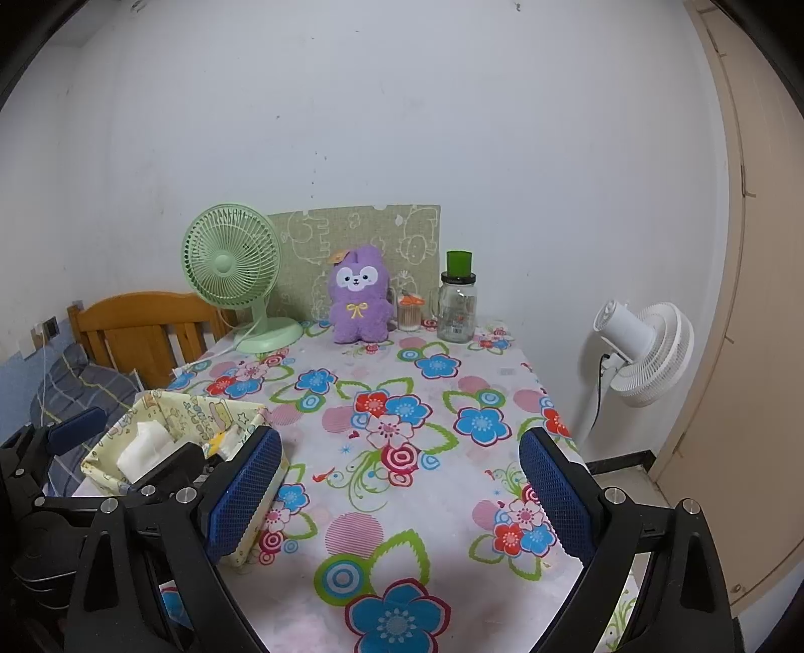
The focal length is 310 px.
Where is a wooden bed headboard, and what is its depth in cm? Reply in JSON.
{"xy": [135, 338], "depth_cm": 79.4}
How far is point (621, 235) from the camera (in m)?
0.657
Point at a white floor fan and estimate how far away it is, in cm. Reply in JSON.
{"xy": [651, 343], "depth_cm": 56.9}
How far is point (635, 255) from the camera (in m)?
0.675
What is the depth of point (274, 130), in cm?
58.2
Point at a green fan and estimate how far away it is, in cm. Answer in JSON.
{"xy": [230, 250], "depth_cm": 49.6}
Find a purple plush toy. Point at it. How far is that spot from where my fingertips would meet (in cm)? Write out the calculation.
Where the fingertips would meet: at (401, 429), depth ≈ 12.9 cm
Purple plush toy: at (361, 311), depth ≈ 64.0 cm
Forward = object depth - fingertip depth = 64.0 - 12.9 = 51.1 cm
Right of the fingertips ≈ -8.0 cm
Down from the fingertips ≈ -10.5 cm
Total distance = sqrt(forward^2 + right^2 + down^2) = sqrt(51.1^2 + (-8.0)^2 + (-10.5)^2) = 52.8 cm
